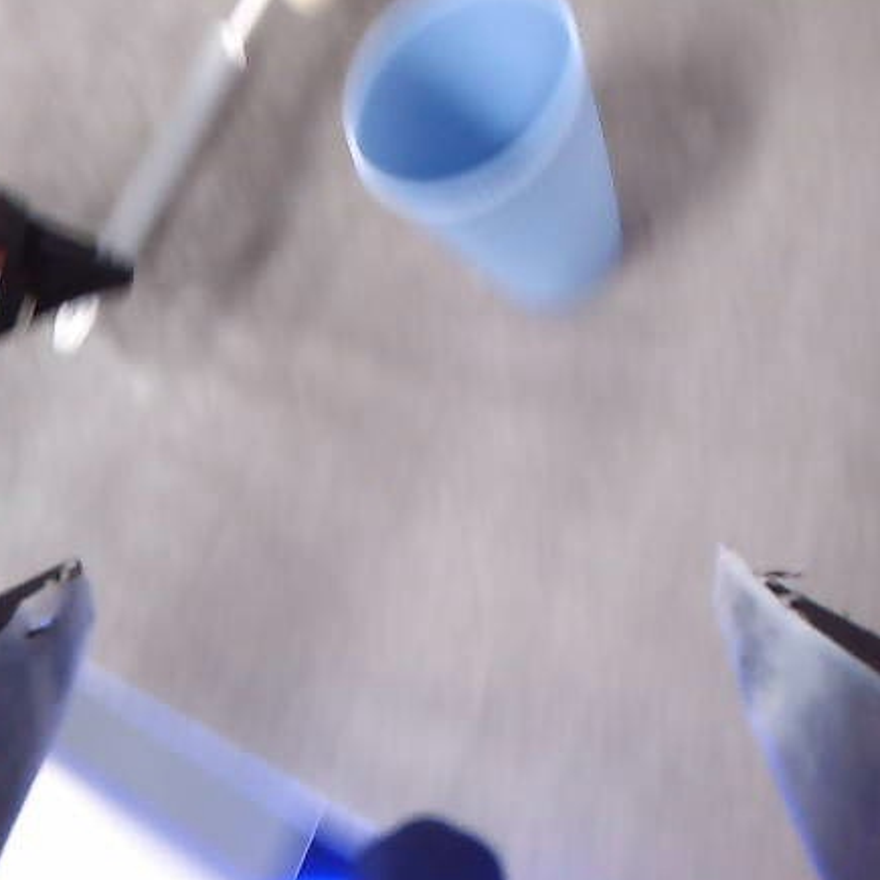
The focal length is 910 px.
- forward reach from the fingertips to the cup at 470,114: 25.8cm
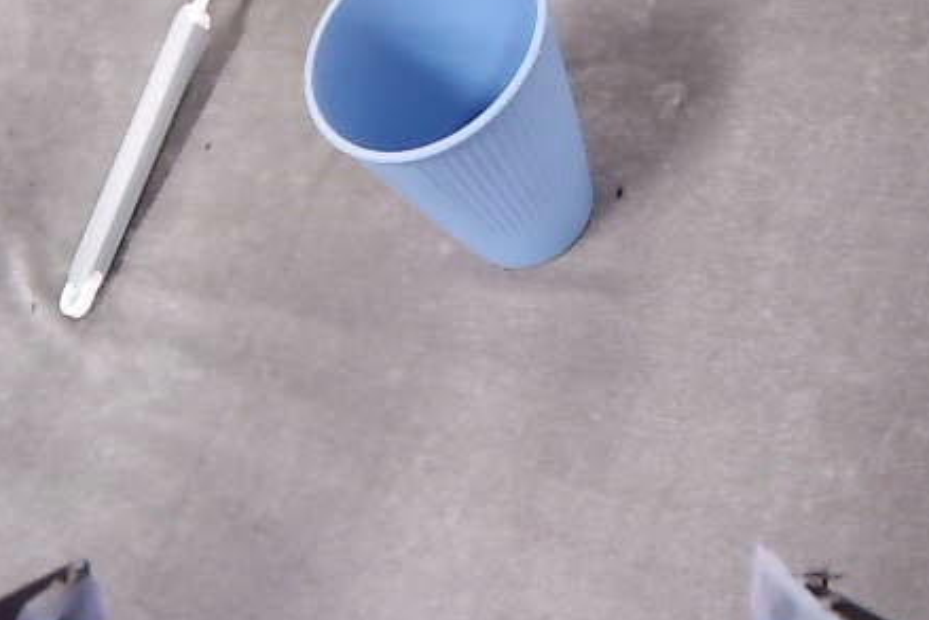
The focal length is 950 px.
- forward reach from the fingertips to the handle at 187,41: 39.4cm
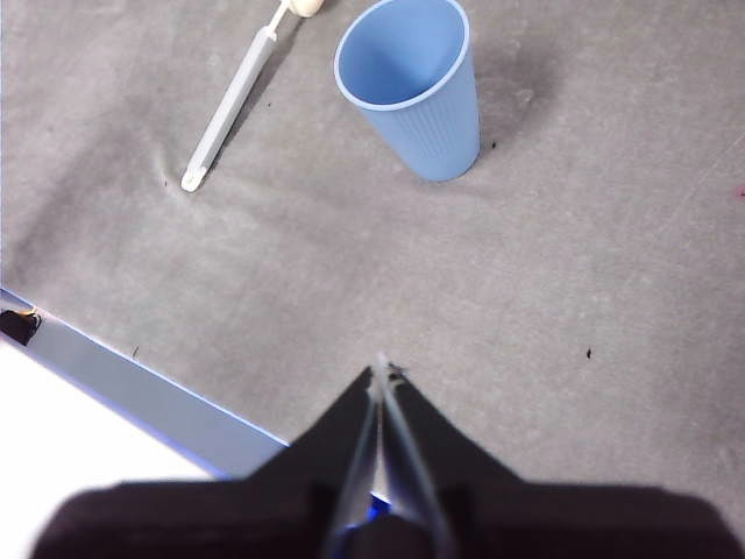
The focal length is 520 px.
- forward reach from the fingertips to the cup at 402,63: 27.3cm
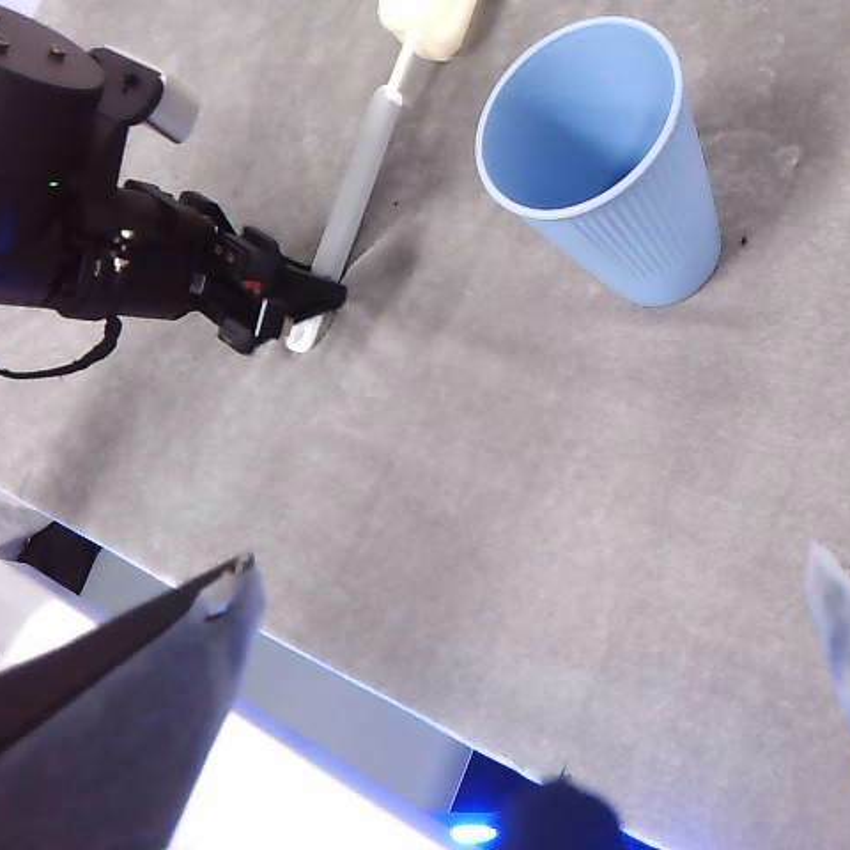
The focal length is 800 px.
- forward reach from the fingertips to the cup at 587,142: 25.8cm
